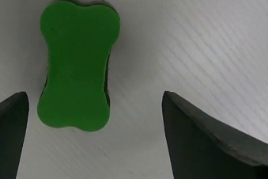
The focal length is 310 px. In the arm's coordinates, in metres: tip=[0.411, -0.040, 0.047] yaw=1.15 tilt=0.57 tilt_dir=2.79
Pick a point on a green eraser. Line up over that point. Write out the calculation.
Green eraser: at (77, 65)
Where the gripper would land: (95, 86)
Offset right in the image: about -0.010 m
Offset up in the image: about 0.012 m
Image right, in the arm's axes = (cos(yaw), sin(yaw)) = (cos(1.15), sin(1.15)) = (0.408, 0.913)
Image up, in the arm's axes = (-sin(yaw), cos(yaw)) = (-0.913, 0.408)
Move = offset right * image right + offset up * image up = -0.010 * (0.408, 0.913) + 0.012 * (-0.913, 0.408) = (-0.015, -0.004) m
Goal = tip + move = (0.411, -0.040) + (-0.015, -0.004) = (0.396, -0.044) m
Length of the move = sqrt((-0.015)^2 + (-0.004)^2) = 0.016 m
Lined up to begin with (within 0.02 m)? 0.016 < 0.02, so yes
